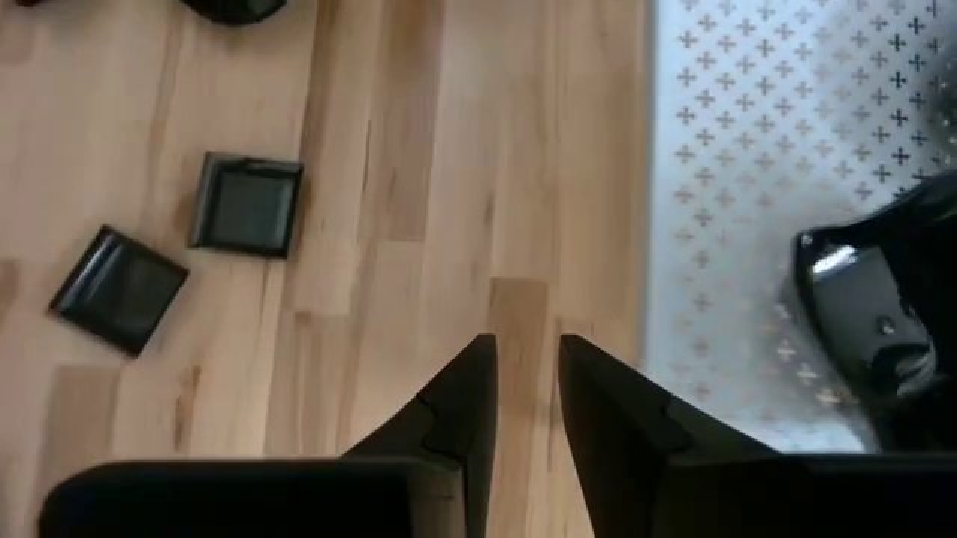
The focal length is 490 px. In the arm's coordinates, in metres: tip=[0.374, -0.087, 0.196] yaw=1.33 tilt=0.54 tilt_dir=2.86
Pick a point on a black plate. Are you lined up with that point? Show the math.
Black plate: at (877, 313)
Going straight down, the gripper lands at: (495, 356)
Offset right in the picture ~ 0.122 m
Offset up in the picture ~ 0.014 m
Picture right, in the arm's axes = (cos(yaw), sin(yaw)) = (cos(1.33), sin(1.33)) = (0.238, 0.971)
Picture up, in the arm's axes = (-sin(yaw), cos(yaw)) = (-0.971, 0.238)
Move = offset right * picture right + offset up * picture up = 0.122 * (0.238, 0.971) + 0.014 * (-0.971, 0.238) = (0.015, 0.122) m
Goal = tip + move = (0.374, -0.087) + (0.015, 0.122) = (0.389, 0.035) m
Length of the move = sqrt(0.015**2 + 0.122**2) = 0.123 m
Lined up (within 0.02 m)? 0.123 >= 0.02, so no
